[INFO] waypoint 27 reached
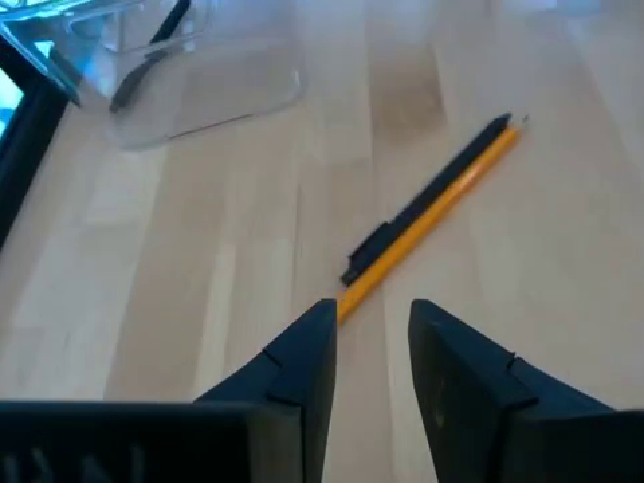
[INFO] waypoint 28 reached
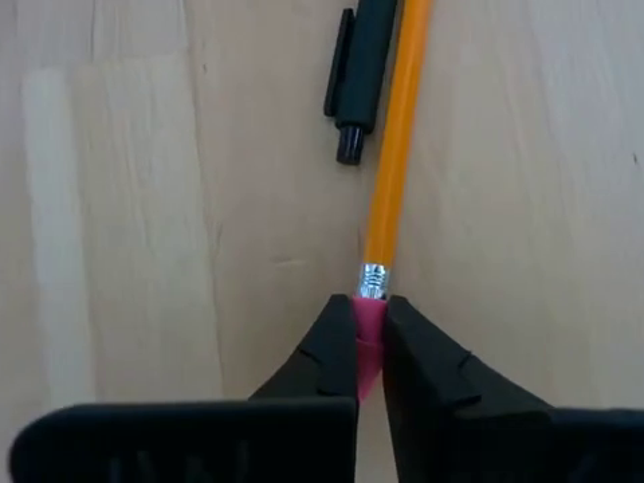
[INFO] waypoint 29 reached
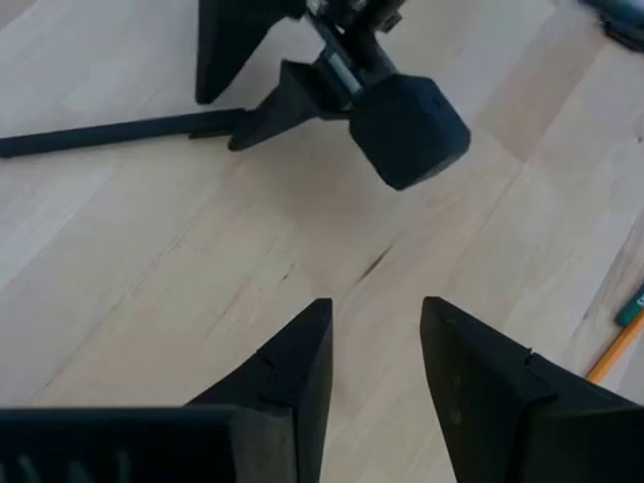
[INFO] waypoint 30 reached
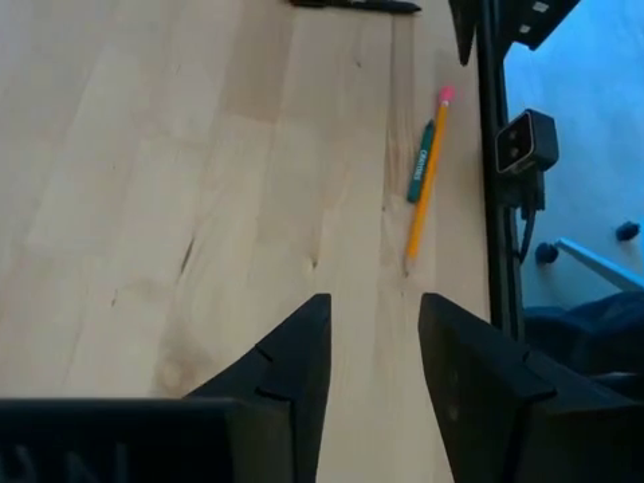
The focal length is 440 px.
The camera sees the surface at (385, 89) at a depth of 40 centimeters.
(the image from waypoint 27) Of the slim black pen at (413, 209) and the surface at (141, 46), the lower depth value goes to the slim black pen at (413, 209).
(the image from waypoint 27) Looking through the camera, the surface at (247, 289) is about 23 centimeters away.
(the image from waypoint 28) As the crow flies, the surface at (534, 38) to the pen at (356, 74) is 4 centimeters.
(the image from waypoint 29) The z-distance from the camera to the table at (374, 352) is 25 centimeters.
